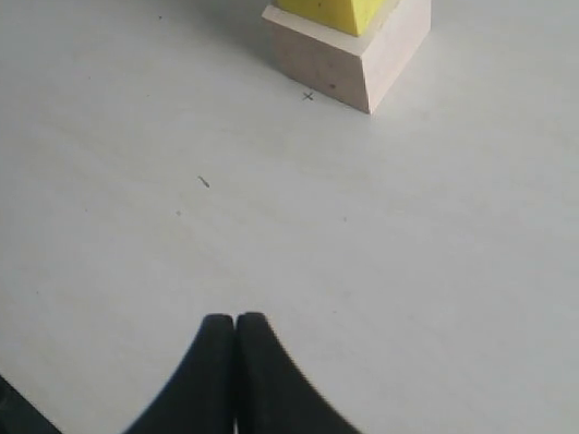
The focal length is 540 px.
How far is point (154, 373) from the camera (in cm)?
39.8
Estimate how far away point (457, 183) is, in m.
0.371
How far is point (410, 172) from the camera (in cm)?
38.3
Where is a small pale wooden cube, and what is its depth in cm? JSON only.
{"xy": [354, 70], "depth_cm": 35.7}
